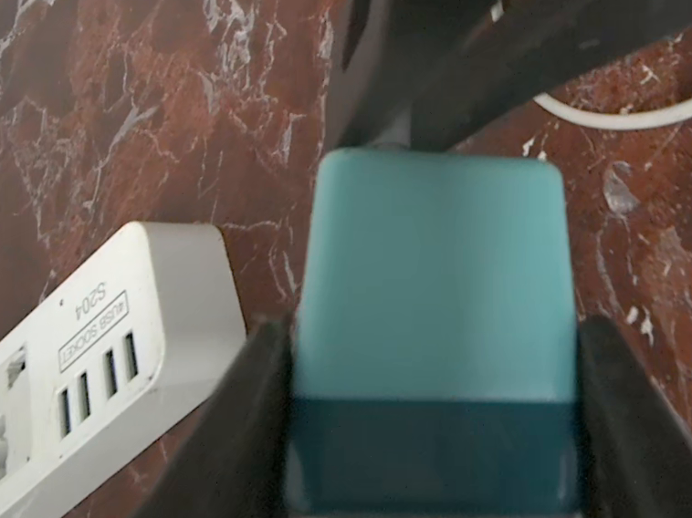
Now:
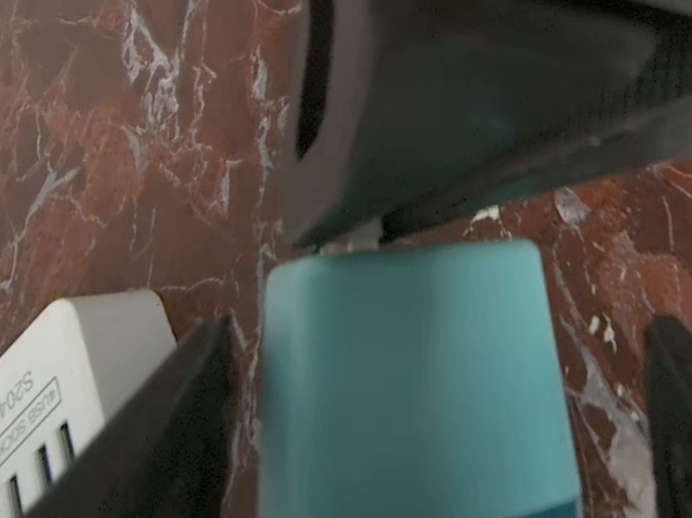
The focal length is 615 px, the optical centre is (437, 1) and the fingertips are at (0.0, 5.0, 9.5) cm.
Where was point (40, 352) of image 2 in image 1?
[113, 266]
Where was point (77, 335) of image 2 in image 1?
[146, 255]
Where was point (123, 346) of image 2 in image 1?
[186, 273]
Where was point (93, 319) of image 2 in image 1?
[161, 244]
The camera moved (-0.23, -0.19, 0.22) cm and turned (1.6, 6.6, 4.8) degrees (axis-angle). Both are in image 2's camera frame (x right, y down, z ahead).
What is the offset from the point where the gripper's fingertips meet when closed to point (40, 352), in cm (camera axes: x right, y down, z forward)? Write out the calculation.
Match in image 1: (113, 266)
Lens distortion: small, but non-square pixels can throw off triangulation
Estimated depth ≈ 17.8 cm
Right of the camera ≈ -11.5 cm
Down from the camera ≈ 9.5 cm
Offset = (right, down, depth) - fingertips = (-11.5, 9.5, 17.8) - (0.0, 5.0, 9.5) = (-11.5, 4.5, 8.3) cm
Between the fingers? no
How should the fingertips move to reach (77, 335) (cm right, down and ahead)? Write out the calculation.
Match in image 1: (146, 255)
Lens distortion: small, but non-square pixels can throw off triangulation
Estimated depth ≈ 17.4 cm
Right of the camera ≈ -10.2 cm
Down from the camera ≈ 8.9 cm
Offset = (right, down, depth) - fingertips = (-10.2, 8.9, 17.4) - (0.0, 5.0, 9.5) = (-10.2, 3.9, 7.9) cm
Between the fingers? no
